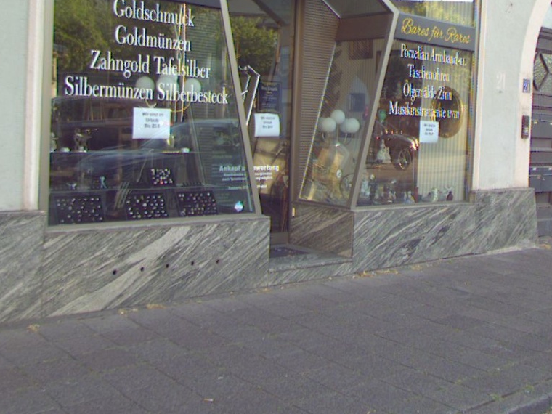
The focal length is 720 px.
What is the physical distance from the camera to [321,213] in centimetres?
678

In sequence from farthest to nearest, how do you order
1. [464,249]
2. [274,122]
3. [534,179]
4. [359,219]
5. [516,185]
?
[534,179], [516,185], [464,249], [274,122], [359,219]

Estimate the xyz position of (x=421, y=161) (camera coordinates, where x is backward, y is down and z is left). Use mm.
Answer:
(-8125, -497, -1665)

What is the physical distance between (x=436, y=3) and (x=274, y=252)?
3.41 metres

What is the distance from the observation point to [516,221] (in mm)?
8038

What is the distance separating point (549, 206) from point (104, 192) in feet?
20.2

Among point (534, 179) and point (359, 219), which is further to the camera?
point (534, 179)

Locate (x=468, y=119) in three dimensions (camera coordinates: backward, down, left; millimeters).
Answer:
(-7584, -900, -2067)

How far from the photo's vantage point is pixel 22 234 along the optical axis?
14.9 ft

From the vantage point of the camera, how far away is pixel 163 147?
5813 millimetres

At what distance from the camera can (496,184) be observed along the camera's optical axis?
7.81m

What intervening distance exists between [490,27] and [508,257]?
7.67ft

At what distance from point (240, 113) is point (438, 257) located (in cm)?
242

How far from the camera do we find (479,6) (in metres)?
7.35

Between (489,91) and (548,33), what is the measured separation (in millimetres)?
1715

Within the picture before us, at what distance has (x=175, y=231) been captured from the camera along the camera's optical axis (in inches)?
206

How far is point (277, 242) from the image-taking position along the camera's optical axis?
6.95 m

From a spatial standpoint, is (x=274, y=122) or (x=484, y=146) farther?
(x=484, y=146)

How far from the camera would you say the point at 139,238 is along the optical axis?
16.5 feet

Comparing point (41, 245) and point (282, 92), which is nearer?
point (41, 245)

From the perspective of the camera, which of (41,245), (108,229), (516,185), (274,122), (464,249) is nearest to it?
(41,245)

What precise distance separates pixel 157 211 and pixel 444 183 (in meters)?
3.70

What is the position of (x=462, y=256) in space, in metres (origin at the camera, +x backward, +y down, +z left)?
(-7.29, 0.48, -1.90)
